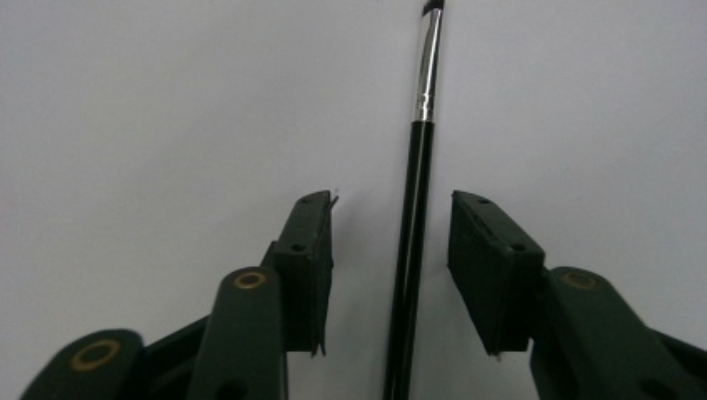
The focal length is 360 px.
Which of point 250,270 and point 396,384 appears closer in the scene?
point 250,270

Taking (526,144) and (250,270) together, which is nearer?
(250,270)

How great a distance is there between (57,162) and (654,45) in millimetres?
213

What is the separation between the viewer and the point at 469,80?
123 millimetres

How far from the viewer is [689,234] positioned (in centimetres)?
10.8

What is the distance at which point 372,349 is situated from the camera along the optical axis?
0.110 metres

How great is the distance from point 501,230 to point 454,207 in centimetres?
1.8

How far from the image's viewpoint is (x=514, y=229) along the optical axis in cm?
7.6

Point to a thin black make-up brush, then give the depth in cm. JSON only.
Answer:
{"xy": [422, 142], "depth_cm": 11.6}

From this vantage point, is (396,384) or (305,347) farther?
(396,384)

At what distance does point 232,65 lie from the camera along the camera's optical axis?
0.436 ft

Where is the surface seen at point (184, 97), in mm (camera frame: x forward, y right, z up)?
(132, -62, 38)

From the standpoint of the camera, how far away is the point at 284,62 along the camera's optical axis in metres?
0.131

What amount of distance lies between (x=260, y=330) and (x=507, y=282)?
4.6 cm

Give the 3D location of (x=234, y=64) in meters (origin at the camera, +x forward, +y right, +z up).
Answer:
(0.133, -0.044, 0.050)

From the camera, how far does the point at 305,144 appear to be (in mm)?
125

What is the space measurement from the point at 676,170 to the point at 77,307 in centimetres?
19.9

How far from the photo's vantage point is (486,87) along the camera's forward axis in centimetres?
12.3
